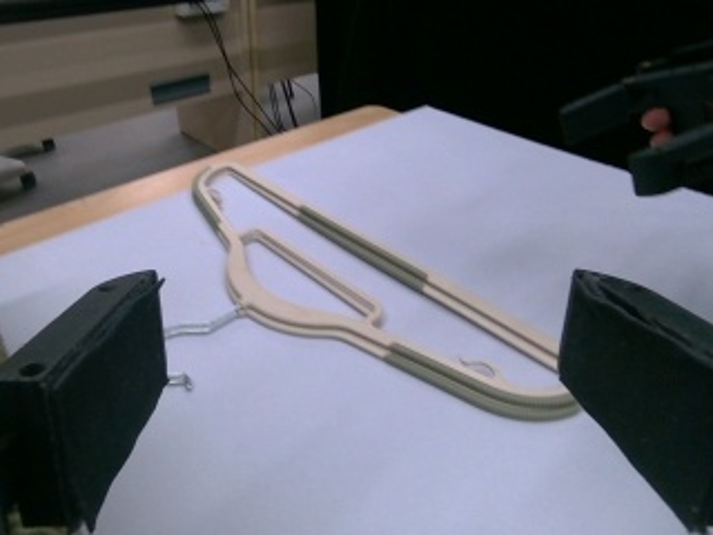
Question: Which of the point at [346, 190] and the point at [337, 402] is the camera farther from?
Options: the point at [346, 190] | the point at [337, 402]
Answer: the point at [346, 190]

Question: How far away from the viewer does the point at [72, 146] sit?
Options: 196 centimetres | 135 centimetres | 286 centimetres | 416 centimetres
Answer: 196 centimetres

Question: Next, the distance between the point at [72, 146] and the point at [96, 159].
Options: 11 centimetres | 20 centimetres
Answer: 20 centimetres

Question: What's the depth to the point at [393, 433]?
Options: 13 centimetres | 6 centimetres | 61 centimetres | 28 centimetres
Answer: 28 centimetres

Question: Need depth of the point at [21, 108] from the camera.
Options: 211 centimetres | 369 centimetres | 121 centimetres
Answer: 121 centimetres

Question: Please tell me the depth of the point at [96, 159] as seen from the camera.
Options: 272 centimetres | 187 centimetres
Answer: 187 centimetres

